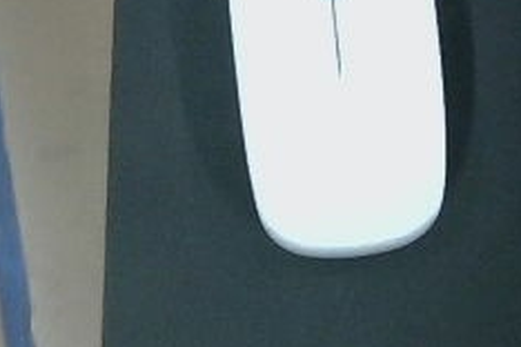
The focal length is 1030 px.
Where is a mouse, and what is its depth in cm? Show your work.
Pixel: (335, 38)
Endpoints: (234, 71), (440, 52)
Size in pixels = √((440 - 234)² + (71 - 52)²) = 207 px
Real size ≈ 6.4 cm
Depth = focal length × real size / size in pixels = 1030 × 6.4 / 207 = 31.8 cm
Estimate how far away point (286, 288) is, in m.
0.349
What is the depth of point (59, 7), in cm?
32.8
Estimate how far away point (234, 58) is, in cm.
33.1
